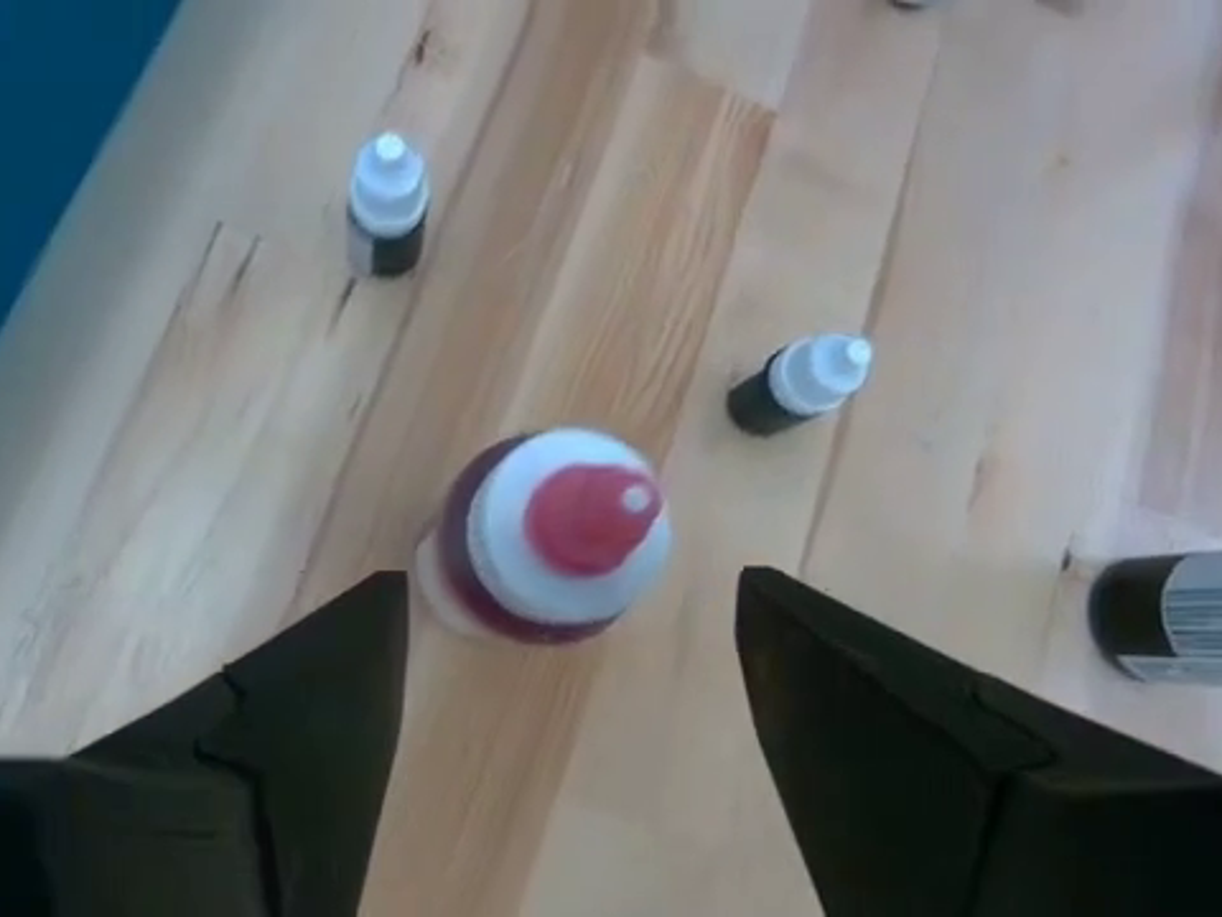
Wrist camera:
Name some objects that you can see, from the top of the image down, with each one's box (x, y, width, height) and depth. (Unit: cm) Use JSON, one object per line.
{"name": "small white-capped bottle", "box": [349, 132, 81, 146], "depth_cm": 18.0}
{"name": "small white-capped bottle", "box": [728, 334, 145, 102], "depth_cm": 19.2}
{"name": "bottle with red cap", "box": [415, 428, 257, 216], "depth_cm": 11.2}

